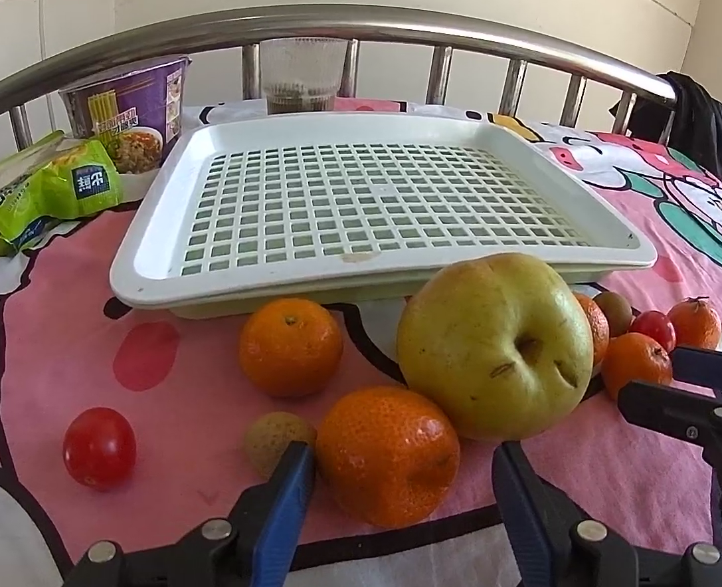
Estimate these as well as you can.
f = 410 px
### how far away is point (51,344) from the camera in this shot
0.173 metres

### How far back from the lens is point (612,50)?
1.419 metres

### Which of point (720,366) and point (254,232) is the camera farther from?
point (254,232)

